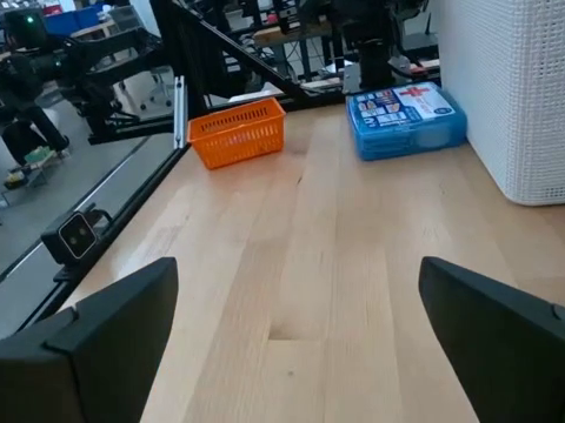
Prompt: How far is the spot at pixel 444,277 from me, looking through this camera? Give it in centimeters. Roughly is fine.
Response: 10 centimeters

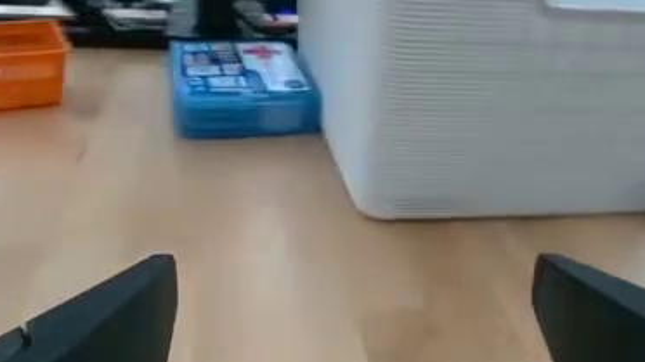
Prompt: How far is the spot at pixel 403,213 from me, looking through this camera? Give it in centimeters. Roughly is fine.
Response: 42 centimeters

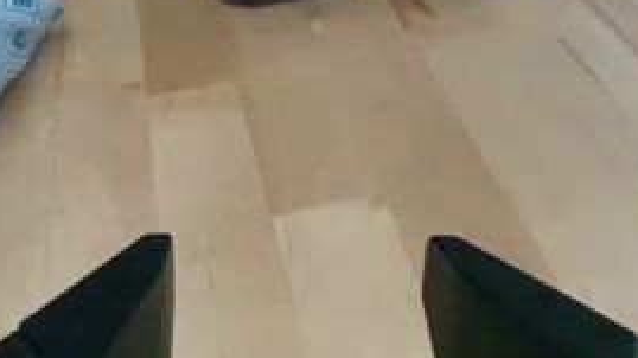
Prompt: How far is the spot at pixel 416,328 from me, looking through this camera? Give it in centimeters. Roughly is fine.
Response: 29 centimeters

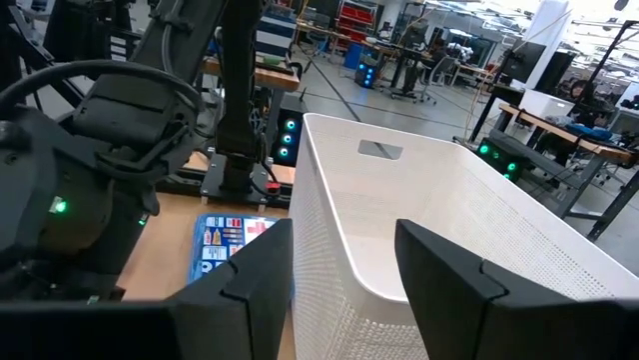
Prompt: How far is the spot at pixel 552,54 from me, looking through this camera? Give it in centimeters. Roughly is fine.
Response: 348 centimeters

